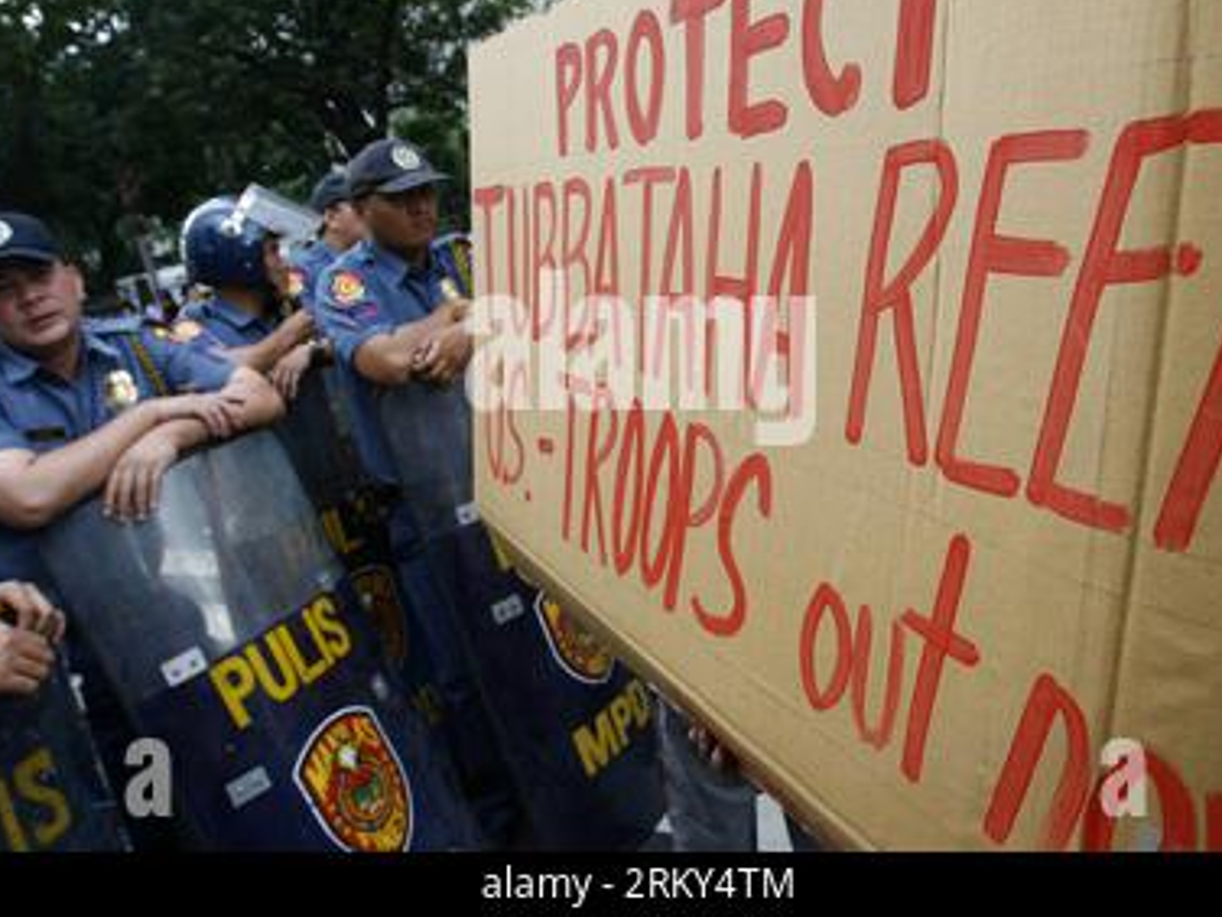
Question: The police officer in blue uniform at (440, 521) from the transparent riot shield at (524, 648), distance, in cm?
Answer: 25.1 centimeters

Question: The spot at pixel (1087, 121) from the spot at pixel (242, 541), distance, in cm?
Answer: 127.3 centimeters

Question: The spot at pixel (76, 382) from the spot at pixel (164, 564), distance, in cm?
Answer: 43.3 centimeters

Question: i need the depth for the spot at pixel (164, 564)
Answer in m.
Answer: 1.736 meters

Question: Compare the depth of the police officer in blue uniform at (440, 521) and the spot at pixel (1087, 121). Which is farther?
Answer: The police officer in blue uniform at (440, 521)

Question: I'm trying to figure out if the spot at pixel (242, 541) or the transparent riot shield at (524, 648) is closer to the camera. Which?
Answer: The spot at pixel (242, 541)

